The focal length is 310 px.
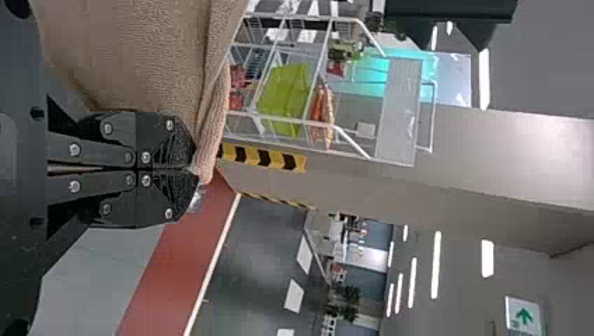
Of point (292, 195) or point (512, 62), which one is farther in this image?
point (512, 62)

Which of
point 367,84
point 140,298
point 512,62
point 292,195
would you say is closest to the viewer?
point 140,298

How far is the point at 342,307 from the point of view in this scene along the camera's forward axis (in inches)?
504.58

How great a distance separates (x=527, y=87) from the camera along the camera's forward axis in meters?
3.98

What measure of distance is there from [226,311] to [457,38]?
246.87 inches

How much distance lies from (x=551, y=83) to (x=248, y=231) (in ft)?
12.83

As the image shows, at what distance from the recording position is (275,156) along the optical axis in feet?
7.18

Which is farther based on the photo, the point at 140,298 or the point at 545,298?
the point at 545,298

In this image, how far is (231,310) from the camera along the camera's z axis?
339.0cm

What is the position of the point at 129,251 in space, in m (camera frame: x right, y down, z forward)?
(-0.992, 0.488, 1.741)

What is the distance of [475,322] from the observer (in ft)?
11.83

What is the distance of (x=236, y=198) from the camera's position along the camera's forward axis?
9.955ft

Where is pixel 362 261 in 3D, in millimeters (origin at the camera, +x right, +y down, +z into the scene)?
(2609, 4076, 13098)

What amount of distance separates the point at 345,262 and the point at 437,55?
39.174ft

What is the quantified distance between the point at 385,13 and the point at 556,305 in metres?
2.43

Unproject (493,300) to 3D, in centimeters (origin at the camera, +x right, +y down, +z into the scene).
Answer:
(206.4, 143.7, 323.5)

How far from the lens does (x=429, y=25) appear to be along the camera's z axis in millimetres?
1871

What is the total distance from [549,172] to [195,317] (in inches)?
112.78

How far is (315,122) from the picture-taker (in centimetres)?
140.5

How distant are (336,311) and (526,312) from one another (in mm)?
11592

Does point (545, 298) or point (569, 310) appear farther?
point (545, 298)

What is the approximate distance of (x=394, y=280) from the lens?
1086.6 centimetres

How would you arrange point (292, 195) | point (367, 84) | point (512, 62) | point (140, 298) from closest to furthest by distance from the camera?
point (140, 298)
point (367, 84)
point (292, 195)
point (512, 62)
